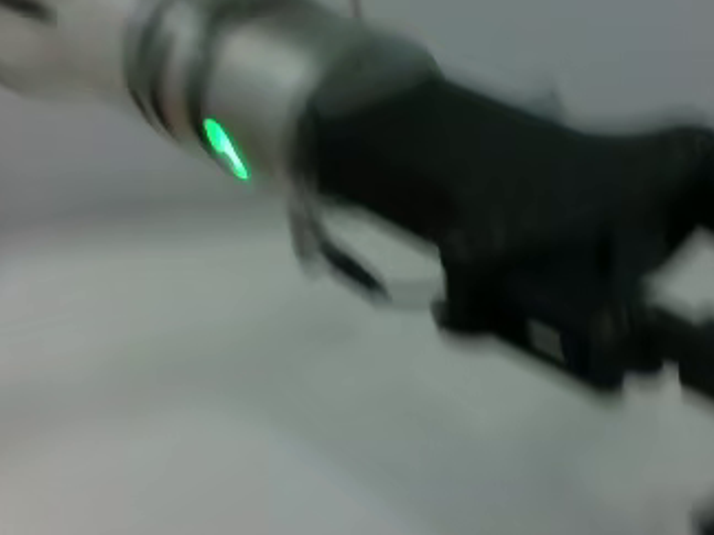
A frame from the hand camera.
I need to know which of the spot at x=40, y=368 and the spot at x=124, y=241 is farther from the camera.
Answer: spot at x=124, y=241
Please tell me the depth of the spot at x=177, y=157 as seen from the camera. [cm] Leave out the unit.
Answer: 82.6
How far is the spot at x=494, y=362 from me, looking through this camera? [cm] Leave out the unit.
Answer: 60.9
